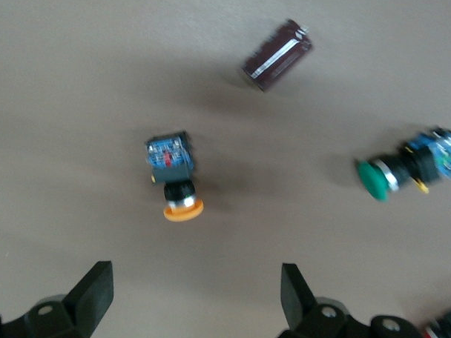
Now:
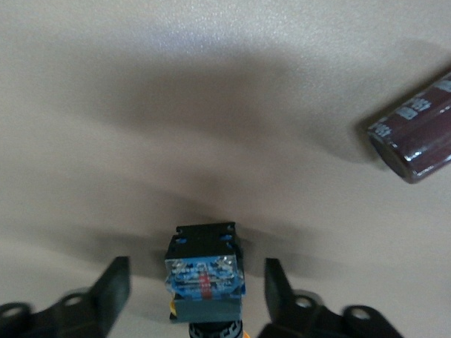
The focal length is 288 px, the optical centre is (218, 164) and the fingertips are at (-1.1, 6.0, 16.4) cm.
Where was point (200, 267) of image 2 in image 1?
[163, 148]
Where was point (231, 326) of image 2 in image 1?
[186, 183]
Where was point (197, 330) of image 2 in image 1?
[167, 188]
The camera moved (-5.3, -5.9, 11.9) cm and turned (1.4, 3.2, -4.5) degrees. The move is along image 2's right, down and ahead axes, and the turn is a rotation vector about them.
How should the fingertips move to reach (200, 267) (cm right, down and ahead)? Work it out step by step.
Same point in image 1: (163, 148)
Lens distortion: small
Corrected for the turn = (163, 148) rotated by (-1.4, -3.2, 4.5) degrees = (147, 150)
Parallax in y = 150 - 267 = -117 px
Pixels from centre = 150 - 164 = -14 px
Depth = (focal length * move down - pixels from centre * move ahead) / parallax = (288 * (-5.9) - (-14) * 11.9) / (-117) = (-1699.2 - (-166.6)) / (-117) = -1532.6 / (-117) = 13.1 cm
Right of the camera = (x - centre x) * depth / focal length = (200 - 218) * 13.1 / 288 = -0.8 cm
Down from the camera = (y - centre y) * depth / focal length = (267 - 164) * 13.1 / 288 = 4.7 cm
Offset = (right, down, depth) - fingertips = (-0.8, 4.7, 13.1) - (-1.1, 6.0, 16.4) = (0.3, -1.3, -3.3) cm
Between the fingers? maybe
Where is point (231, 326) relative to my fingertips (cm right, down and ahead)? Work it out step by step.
Same point in image 1: (186, 183)
Lens distortion: small
Corrected for the turn = (186, 183) rotated by (-1.4, -3.2, 4.5) degrees = (168, 187)
Parallax in y = 187 - 326 = -139 px
Pixels from centre = 187 - 164 = 23 px
Depth = (focal length * move down - pixels from centre * move ahead) / parallax = (288 * (-5.9) - 23 * 11.9) / (-139) = (-1699.2 - 273.7) / (-139) = -1972.9 / (-139) = 14.2 cm
Right of the camera = (x - centre x) * depth / focal length = (231 - 218) * 14.2 / 288 = 0.6 cm
Down from the camera = (y - centre y) * depth / focal length = (326 - 164) * 14.2 / 288 = 8.0 cm
Offset = (right, down, depth) - fingertips = (0.6, 8.0, 14.2) - (-1.1, 6.0, 16.4) = (1.7, 2.0, -2.2) cm
Between the fingers? no
